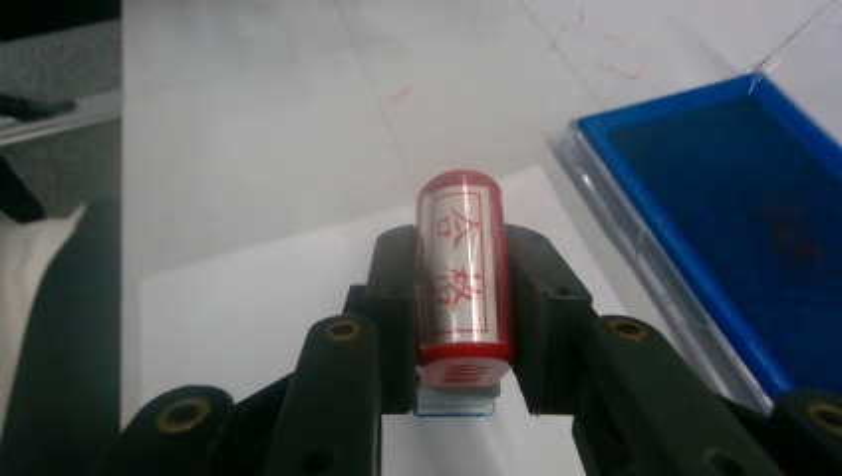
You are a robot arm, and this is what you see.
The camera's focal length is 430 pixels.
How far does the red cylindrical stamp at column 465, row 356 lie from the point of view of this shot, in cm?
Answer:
~7.4 cm
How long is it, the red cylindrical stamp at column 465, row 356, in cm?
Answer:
~4.3 cm
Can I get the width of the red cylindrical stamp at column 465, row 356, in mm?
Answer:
~17 mm
